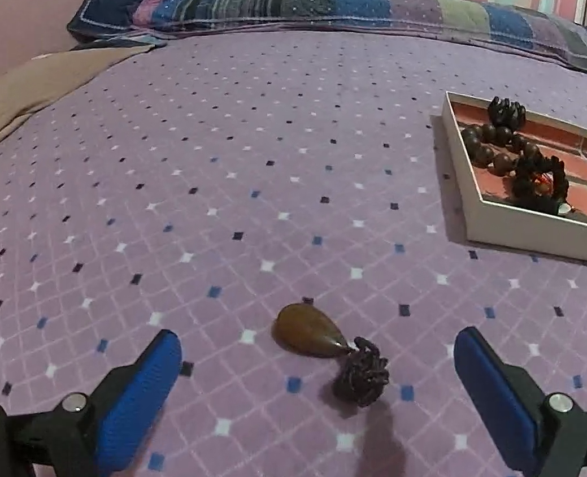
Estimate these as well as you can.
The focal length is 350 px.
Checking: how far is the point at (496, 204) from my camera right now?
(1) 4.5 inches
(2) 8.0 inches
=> 2
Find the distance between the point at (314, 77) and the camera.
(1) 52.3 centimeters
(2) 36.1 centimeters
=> 1
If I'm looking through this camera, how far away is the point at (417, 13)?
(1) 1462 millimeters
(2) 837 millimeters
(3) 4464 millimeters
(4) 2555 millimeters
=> 2
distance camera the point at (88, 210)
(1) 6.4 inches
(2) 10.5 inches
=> 2
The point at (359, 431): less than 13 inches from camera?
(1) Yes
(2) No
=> 1
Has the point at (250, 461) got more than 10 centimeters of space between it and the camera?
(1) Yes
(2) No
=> 1
